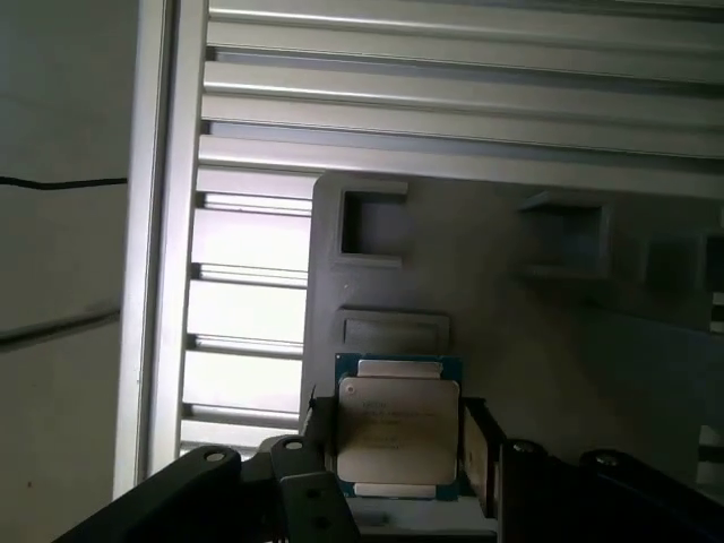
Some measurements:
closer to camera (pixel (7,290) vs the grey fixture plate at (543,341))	the grey fixture plate at (543,341)
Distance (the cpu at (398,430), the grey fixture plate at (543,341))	12.0 cm
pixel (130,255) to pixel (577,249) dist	23.6 cm
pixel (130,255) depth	24.6 cm
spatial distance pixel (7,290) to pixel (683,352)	135.7 cm
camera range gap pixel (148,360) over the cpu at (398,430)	9.4 cm
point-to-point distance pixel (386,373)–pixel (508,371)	10.9 cm
